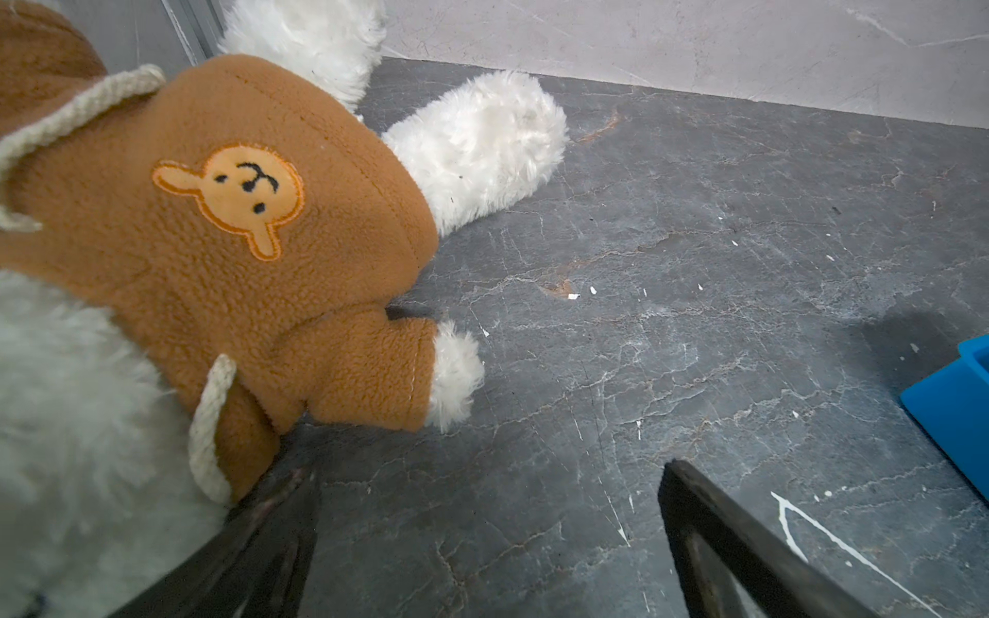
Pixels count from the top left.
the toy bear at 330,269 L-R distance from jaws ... Left by 57 mm
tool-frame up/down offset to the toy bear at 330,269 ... Up by 39 mm
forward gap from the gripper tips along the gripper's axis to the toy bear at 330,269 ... 54 mm
